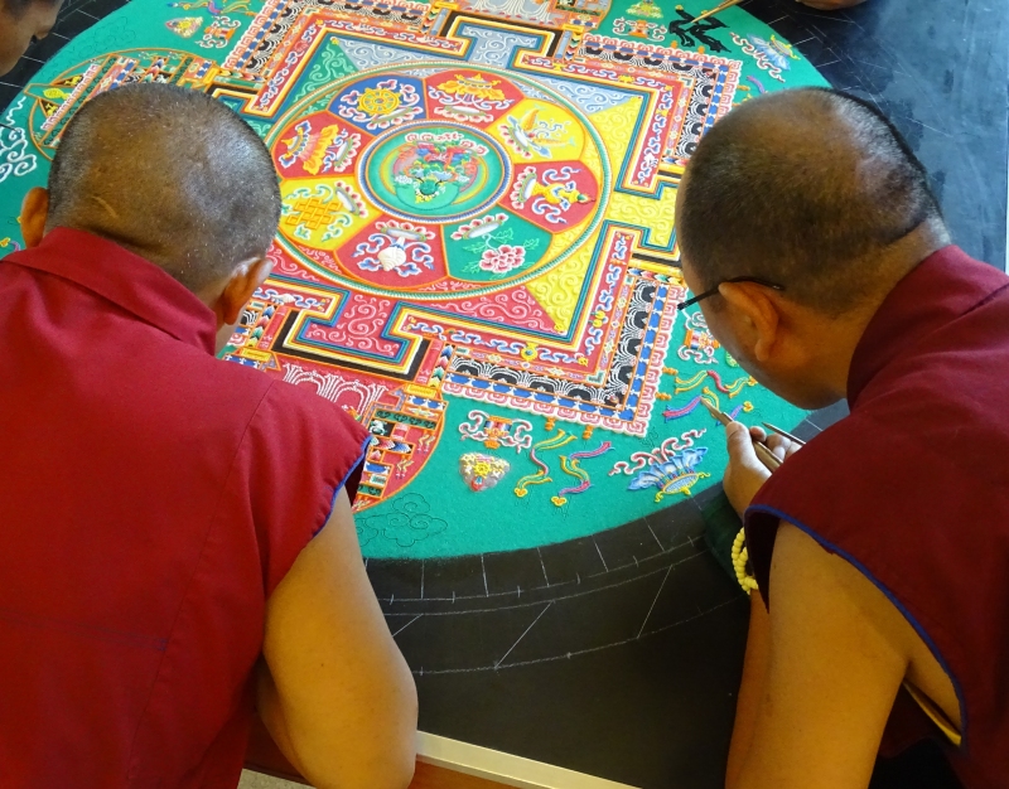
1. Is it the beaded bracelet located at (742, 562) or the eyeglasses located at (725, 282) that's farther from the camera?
the beaded bracelet
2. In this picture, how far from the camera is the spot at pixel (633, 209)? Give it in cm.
160.0 centimeters
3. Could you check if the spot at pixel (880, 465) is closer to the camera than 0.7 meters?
no
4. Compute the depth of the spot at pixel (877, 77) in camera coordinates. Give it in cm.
181.8 centimeters
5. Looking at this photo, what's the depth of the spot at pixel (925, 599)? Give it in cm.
91.7 centimeters
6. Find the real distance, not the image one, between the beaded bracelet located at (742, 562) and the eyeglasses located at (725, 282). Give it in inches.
11.5 inches
